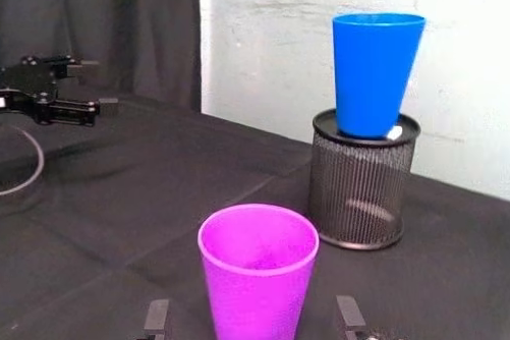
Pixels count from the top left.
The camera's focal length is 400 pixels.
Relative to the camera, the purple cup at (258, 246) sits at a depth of 24.3 centimeters.
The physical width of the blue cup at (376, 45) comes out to 5.0 centimeters.
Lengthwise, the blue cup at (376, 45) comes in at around 9.5 centimeters.
